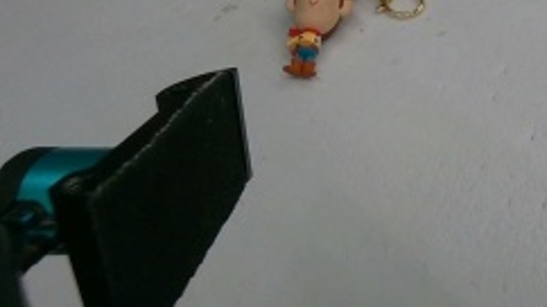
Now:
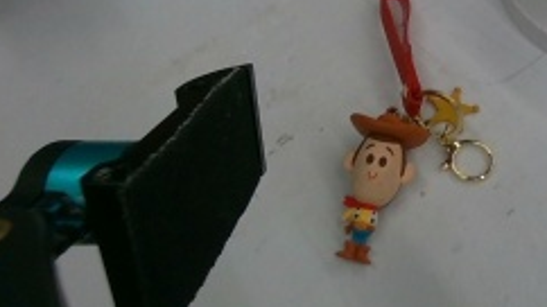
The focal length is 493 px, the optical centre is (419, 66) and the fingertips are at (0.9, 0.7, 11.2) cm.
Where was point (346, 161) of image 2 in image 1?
[288, 4]
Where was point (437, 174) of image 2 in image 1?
[374, 16]
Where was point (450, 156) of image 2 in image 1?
[385, 2]
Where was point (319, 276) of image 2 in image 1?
[270, 92]
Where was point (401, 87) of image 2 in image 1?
out of view
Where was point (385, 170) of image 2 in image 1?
out of view
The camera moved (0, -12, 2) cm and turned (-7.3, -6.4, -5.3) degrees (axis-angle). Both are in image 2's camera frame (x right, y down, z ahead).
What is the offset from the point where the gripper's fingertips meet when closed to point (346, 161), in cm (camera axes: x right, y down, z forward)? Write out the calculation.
Same point in image 1: (288, 4)
Lens distortion: small
Without the rotation = (288, 4) rotated by (7.3, 6.4, 5.3) degrees = (352, -68)
Disparity in y = -68 - 161 = -229 px
Pixels from centre = -68 - 66 = -134 px
Depth = (focal length * move down - pixels from centre * move ahead) / disparity = (493 * (-12) - (-134) * 2) / (-229) = (-5916 - (-268)) / (-229) = -5648 / (-229) = 24.7 cm
Right of the camera = (x - centre x) * depth / focal length = (346 - 419) * 24.7 / 493 = -3.7 cm
Down from the camera = (y - centre y) * depth / focal length = (161 - 66) * 24.7 / 493 = 4.8 cm
Offset = (right, down, depth) - fingertips = (-3.7, 4.8, 24.7) - (0.9, 0.7, 11.2) = (-4.6, 4.1, 13.5) cm
Between the fingers? no
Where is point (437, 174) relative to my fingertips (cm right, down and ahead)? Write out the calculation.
Same point in image 1: (374, 16)
Lens distortion: small
Without the rotation = (374, 16) rotated by (7.3, 6.4, 5.3) degrees = (437, -50)
Disparity in y = -50 - 174 = -224 px
Pixels from centre = -50 - 66 = -116 px
Depth = (focal length * move down - pixels from centre * move ahead) / disparity = (493 * (-12) - (-116) * 2) / (-224) = (-5916 - (-232)) / (-224) = -5684 / (-224) = 25.4 cm
Right of the camera = (x - centre x) * depth / focal length = (437 - 419) * 25.4 / 493 = 0.9 cm
Down from the camera = (y - centre y) * depth / focal length = (174 - 66) * 25.4 / 493 = 5.6 cm
Offset = (right, down, depth) - fingertips = (0.9, 5.6, 25.4) - (0.9, 0.7, 11.2) = (0.0, 4.9, 14.2) cm
Between the fingers? no
